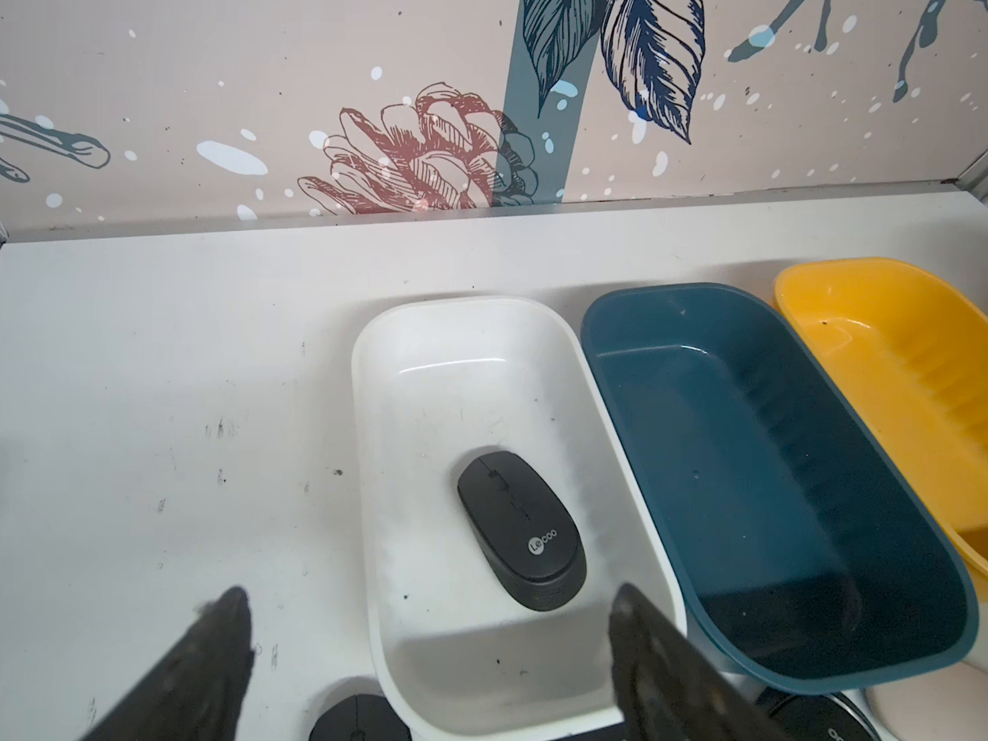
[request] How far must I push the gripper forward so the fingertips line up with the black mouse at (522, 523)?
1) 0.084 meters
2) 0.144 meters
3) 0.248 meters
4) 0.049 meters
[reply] 2) 0.144 meters
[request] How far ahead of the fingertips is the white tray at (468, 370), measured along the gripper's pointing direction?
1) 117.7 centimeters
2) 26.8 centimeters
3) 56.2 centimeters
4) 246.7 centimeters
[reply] 2) 26.8 centimeters
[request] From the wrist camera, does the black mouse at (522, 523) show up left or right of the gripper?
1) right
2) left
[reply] 1) right
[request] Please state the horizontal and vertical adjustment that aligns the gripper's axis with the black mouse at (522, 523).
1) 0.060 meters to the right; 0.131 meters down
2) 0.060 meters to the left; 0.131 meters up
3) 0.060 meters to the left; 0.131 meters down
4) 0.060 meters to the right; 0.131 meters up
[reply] 1) 0.060 meters to the right; 0.131 meters down
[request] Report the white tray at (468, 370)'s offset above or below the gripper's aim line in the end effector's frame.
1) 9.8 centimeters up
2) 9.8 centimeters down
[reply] 2) 9.8 centimeters down
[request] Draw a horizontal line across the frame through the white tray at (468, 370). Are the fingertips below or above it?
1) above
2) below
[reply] 2) below
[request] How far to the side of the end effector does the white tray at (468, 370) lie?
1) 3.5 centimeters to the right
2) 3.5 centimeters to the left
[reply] 1) 3.5 centimeters to the right
